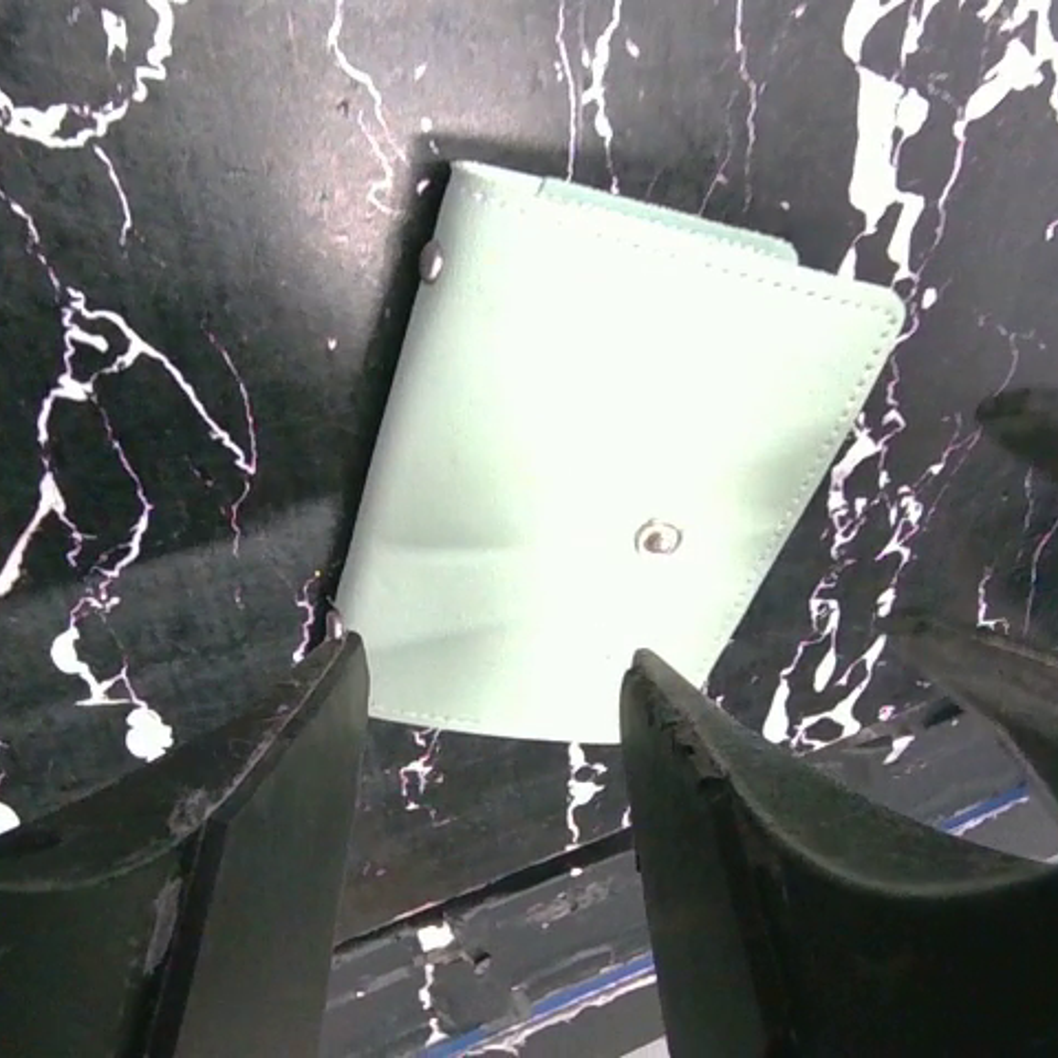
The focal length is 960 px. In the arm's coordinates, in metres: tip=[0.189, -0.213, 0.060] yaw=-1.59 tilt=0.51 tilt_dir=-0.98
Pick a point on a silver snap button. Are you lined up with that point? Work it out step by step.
Silver snap button: at (657, 538)
Spot straight below the gripper: (418, 552)
Error right in the image ≈ 0.041 m
Error up in the image ≈ 0.000 m
Image right, in the arm's axes = (cos(yaw), sin(yaw)) = (cos(-1.59), sin(-1.59)) = (-0.019, -1.000)
Image up, in the arm's axes = (-sin(yaw), cos(yaw)) = (1.000, -0.019)
Move = error right × image right + error up × image up = 0.041 × (-0.019, -1.000) + 0.000 × (1.000, -0.019) = (-0.001, -0.041) m
Goal = tip + move = (0.189, -0.213) + (-0.001, -0.041) = (0.188, -0.254) m
Distance to move = √((-0.001)² + (-0.041)²) = 0.041 m
Lined up (within 0.02 m)? 0.041 ≥ 0.02, so no
